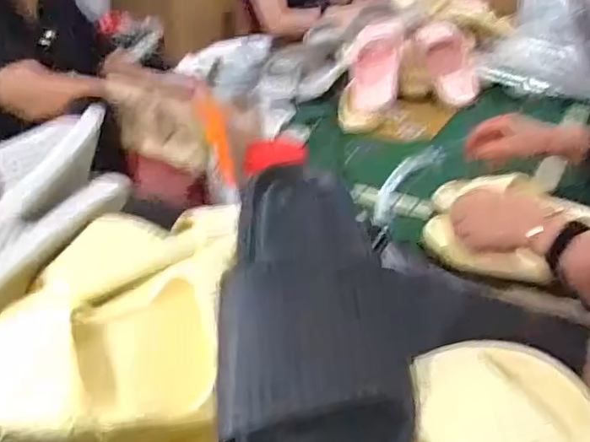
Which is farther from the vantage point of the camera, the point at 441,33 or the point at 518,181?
the point at 441,33

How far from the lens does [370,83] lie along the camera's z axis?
124.8 cm

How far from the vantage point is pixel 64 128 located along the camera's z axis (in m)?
0.526

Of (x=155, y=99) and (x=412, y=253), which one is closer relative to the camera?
(x=155, y=99)

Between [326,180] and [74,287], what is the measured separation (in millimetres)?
203

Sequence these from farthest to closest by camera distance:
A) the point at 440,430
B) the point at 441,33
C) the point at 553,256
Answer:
the point at 441,33 > the point at 553,256 > the point at 440,430

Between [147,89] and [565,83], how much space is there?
111.6 centimetres

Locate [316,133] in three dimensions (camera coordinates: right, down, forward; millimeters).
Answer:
(48, -190, 1240)

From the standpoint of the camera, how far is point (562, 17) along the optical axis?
1.467 meters

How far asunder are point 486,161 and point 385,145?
27.4cm

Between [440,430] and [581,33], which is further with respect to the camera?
[581,33]

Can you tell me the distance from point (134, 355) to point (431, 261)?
0.523 meters

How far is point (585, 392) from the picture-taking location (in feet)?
1.208

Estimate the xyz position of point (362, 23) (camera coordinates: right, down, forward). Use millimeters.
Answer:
(168, -494, 1424)

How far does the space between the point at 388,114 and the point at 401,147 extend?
0.323 ft

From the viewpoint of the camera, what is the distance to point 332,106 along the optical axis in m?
1.311

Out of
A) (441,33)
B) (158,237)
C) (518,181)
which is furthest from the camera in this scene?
(441,33)

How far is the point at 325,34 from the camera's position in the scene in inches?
56.55

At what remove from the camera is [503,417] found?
34.4 cm

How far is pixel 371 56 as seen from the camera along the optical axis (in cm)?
126.3

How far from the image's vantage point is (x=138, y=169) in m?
0.875

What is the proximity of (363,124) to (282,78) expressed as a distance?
13.11 inches

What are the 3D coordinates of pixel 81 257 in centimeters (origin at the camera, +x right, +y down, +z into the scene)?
(-16.7, 2.9, 44.6)
